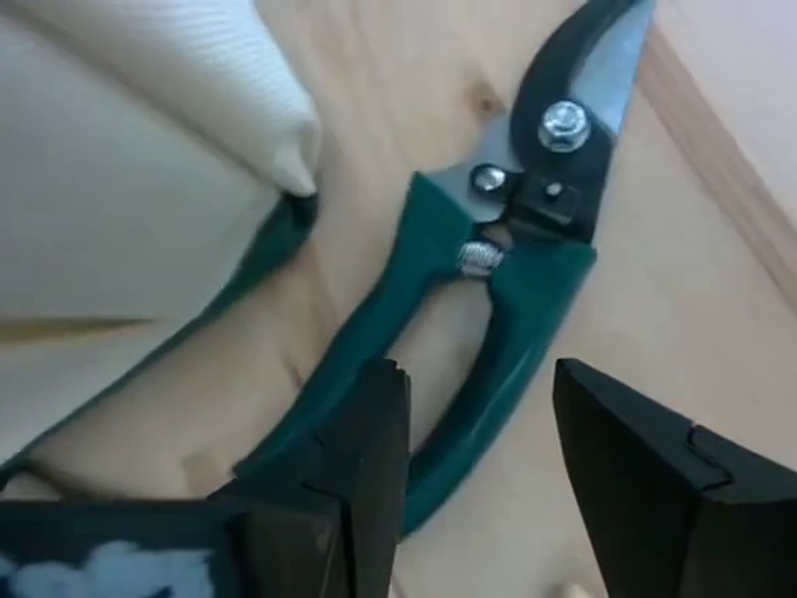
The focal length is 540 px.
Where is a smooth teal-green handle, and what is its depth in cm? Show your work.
Location: (535, 281)
Edges: (404, 533), (556, 241)
Size in the image = sqrt((556 - 404)**2 + (533 - 241)**2) = 329 px
True size ~ 7.9 cm
Distance = focal length * true size / size in the image = 540 * 7.9 / 329 = 13.0 cm
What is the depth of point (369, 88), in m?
0.153
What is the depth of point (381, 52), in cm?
15.3
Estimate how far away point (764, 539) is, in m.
0.049
